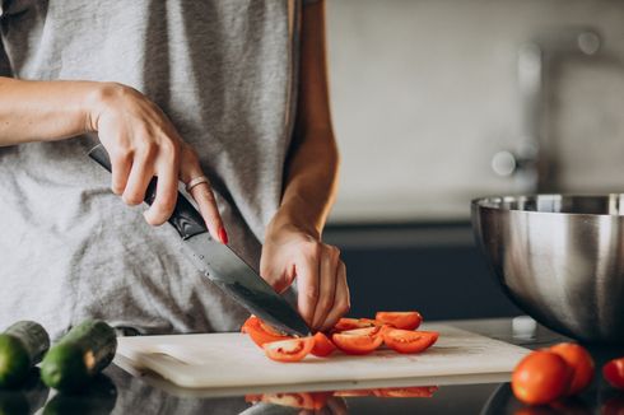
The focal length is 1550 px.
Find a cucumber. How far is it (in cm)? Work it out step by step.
Location: (79, 355)
Opposite edges: (46, 383), (111, 327)
Size in the image = √((111 - 46)² + (383 - 327)²) = 86 px
True size ≈ 7.3 cm
Distance = focal length · true size / size in the image = 1550 · 7.3 / 86 = 131.6 cm
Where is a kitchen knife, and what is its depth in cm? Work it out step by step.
Location: (224, 264)
Opposite edges: (97, 147), (308, 335)
Size in the image = √((308 - 97)² + (335 - 147)²) = 283 px
True size ≈ 28.0 cm
Distance = focal length · true size / size in the image = 1550 · 28.0 / 283 = 153.4 cm
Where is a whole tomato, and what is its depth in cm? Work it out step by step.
Location: (541, 378)
Opposite edges: (512, 390), (568, 367)
Size in the image = √((568 - 512)² + (390 - 367)²) = 61 px
True size ≈ 5.0 cm
Distance = focal length · true size / size in the image = 1550 · 5.0 / 61 = 127.0 cm
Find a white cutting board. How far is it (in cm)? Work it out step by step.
Location: (315, 371)
Opposite edges: (120, 363), (517, 359)
Size in the image = √((517 - 120)² + (363 - 359)²) = 397 px
True size ≈ 37.1 cm
Distance = focal length · true size / size in the image = 1550 · 37.1 / 397 = 144.8 cm
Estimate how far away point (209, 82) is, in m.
1.747
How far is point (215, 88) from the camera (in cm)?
175.4
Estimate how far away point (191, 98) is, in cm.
172.1
